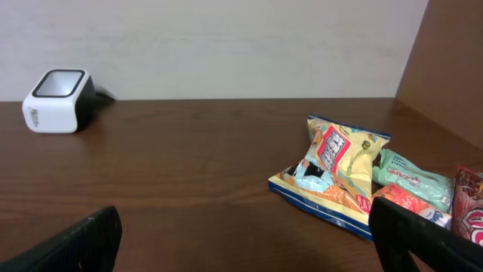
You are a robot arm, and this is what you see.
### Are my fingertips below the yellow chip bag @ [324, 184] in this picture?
Yes.

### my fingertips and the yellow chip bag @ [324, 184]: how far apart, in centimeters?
Estimated at 21.4 centimeters.

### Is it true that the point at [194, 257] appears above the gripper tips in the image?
No.

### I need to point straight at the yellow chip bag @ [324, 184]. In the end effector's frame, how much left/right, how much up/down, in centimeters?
Go 9.8 centimeters to the right and 9.9 centimeters down.

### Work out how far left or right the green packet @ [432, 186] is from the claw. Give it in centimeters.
25.4 centimeters to the right, more or less.

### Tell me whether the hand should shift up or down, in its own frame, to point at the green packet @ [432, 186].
For pointing at the green packet @ [432, 186], the required vertical shift in the end effector's frame is down.

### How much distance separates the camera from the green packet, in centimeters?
It's 32.0 centimeters away.

